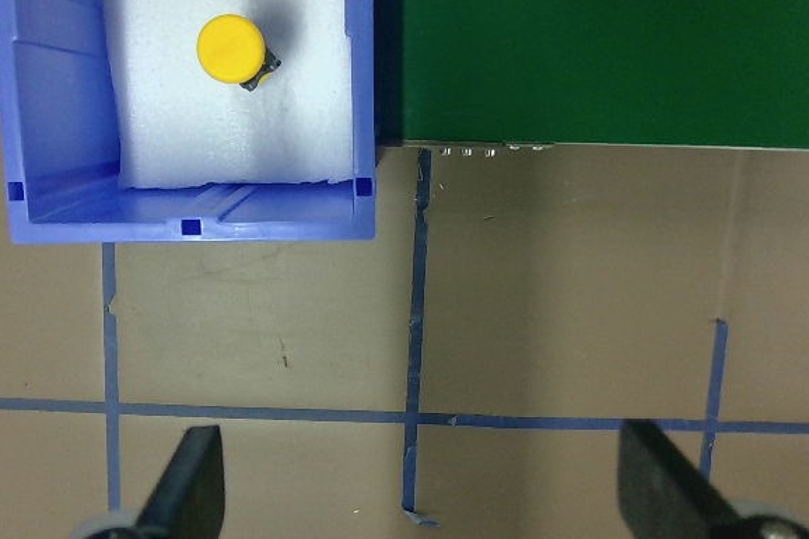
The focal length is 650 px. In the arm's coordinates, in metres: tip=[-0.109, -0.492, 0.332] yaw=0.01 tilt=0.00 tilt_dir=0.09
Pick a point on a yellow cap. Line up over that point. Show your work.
Yellow cap: at (231, 42)
Where the gripper would land: (383, 230)
Gap right in the image ≈ -0.086 m
Gap up in the image ≈ 0.127 m
Image right, in the arm's axes = (cos(yaw), sin(yaw)) = (cos(0.01), sin(0.01)) = (1.000, 0.010)
Image up, in the arm's axes = (-sin(yaw), cos(yaw)) = (-0.010, 1.000)
Move = gap right × image right + gap up × image up = -0.086 × (1.000, 0.010) + 0.127 × (-0.010, 1.000) = (-0.087, 0.126) m
New position = tip + move = (-0.109, -0.492) + (-0.087, 0.126) = (-0.196, -0.366) m
Distance to move = √((-0.087)² + 0.126²) = 0.153 m
Lined up already (within 0.02 m)? 0.153 ≥ 0.02, so no
